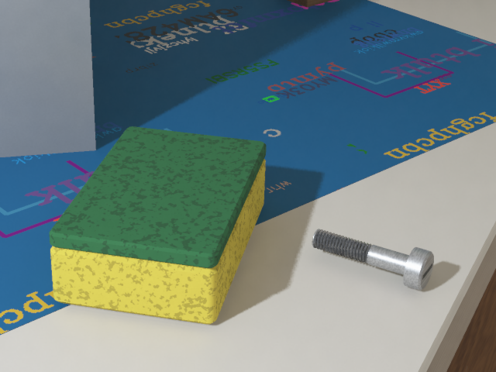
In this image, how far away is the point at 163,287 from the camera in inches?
14.38

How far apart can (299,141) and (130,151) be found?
4.32 inches

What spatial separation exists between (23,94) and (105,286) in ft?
0.44

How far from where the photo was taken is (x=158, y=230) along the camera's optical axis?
0.37 meters

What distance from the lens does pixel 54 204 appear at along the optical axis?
444mm

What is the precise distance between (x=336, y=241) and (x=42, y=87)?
0.514ft

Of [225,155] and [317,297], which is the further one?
[225,155]

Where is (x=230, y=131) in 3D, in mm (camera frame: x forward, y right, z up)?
(513, -9, 27)

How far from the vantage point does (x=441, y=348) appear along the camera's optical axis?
373 mm

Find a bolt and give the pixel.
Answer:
(380, 257)

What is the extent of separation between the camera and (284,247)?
419mm

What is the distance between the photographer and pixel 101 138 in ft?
1.65

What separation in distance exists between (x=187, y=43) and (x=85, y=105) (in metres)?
0.15

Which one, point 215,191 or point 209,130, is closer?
point 215,191

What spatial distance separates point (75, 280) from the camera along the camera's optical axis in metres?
0.37

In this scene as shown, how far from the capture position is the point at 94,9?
668 mm

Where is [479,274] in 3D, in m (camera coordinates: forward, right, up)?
(0.419, 0.092, -0.035)

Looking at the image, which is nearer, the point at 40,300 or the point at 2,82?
the point at 40,300
